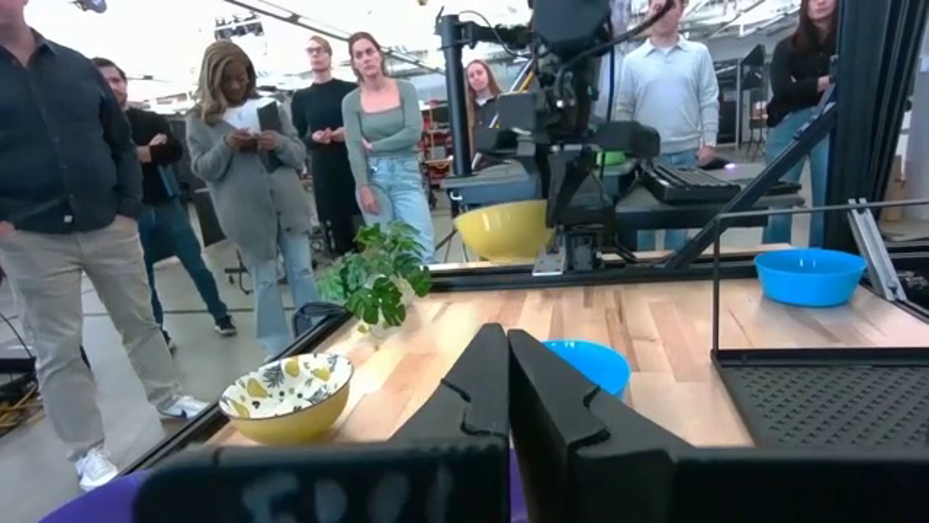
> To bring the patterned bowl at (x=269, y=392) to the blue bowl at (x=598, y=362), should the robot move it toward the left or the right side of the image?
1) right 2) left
1
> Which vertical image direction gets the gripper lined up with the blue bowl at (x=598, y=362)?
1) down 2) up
1
